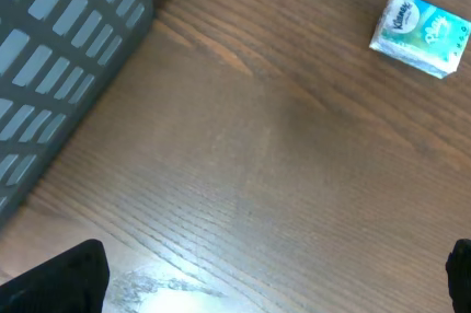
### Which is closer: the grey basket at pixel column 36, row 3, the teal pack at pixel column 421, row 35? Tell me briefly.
The grey basket.

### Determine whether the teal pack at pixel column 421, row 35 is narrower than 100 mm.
yes

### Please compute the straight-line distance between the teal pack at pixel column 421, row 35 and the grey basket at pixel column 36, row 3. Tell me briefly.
Somewhere around 279 mm.

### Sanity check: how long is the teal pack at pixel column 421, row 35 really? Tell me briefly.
Probably 76 mm.

